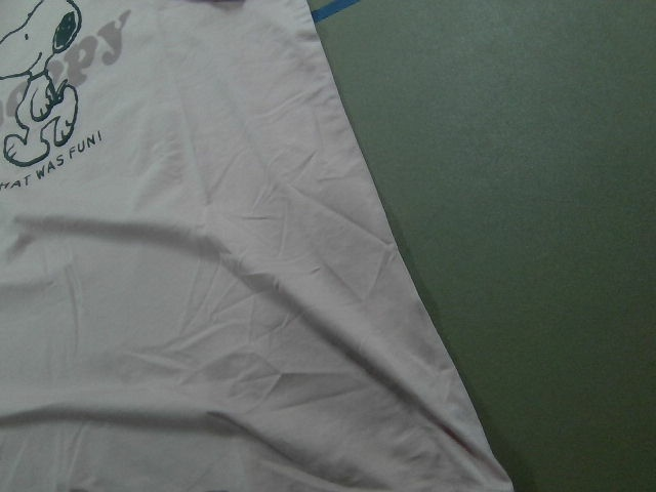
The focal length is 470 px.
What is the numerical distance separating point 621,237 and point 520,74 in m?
0.10

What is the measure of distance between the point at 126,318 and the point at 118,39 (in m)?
0.23

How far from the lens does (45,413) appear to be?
318 millimetres

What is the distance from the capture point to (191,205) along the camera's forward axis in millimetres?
322

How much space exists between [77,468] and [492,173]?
0.31 meters

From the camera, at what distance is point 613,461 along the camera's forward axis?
20.6 cm

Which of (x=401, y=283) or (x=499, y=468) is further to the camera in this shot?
(x=401, y=283)

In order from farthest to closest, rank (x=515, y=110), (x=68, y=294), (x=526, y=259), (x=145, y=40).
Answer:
(x=145, y=40)
(x=68, y=294)
(x=515, y=110)
(x=526, y=259)

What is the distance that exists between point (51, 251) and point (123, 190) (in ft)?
0.24

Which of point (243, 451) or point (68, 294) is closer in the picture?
point (243, 451)

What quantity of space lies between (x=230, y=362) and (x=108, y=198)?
0.16 m

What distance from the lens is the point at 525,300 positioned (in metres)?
0.23

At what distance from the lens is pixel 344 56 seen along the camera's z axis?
30.8 cm

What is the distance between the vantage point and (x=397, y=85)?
28.9cm

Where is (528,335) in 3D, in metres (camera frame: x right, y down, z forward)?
(0.097, 0.044, 0.230)

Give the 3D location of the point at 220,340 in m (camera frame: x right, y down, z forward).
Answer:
(-0.066, 0.058, 0.287)

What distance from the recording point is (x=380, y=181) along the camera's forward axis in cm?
27.8

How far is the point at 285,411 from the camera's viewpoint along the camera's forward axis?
10.33 inches

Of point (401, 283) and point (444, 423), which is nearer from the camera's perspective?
point (444, 423)

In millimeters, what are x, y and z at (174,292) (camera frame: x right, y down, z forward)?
(-101, 31, 309)

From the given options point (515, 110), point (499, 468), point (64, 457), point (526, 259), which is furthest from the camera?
point (64, 457)

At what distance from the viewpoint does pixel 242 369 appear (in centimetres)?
27.8

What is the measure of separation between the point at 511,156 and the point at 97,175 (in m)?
0.29
